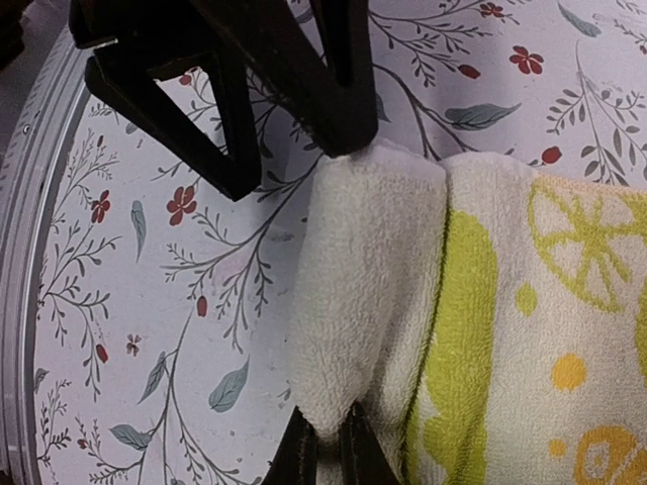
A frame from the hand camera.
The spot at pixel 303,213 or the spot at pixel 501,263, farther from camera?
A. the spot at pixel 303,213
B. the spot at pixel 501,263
A

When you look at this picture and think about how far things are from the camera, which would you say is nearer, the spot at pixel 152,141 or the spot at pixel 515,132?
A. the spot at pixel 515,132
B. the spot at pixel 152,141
A

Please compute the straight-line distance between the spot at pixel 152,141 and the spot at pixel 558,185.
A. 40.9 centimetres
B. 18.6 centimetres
B

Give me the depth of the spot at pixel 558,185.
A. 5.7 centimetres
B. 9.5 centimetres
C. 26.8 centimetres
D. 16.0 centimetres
B

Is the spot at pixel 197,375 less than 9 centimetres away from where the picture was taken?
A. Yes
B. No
B

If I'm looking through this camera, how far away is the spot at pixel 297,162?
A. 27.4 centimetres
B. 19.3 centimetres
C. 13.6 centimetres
C

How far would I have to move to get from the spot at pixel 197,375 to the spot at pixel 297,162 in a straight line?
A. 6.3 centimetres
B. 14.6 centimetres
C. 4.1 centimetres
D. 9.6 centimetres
D

